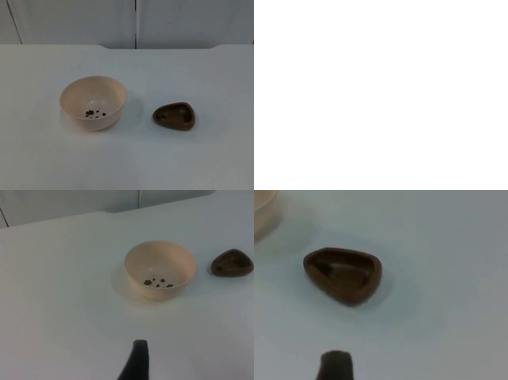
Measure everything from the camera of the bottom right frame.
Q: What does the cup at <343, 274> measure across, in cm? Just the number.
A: 9
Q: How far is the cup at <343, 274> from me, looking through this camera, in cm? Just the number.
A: 57
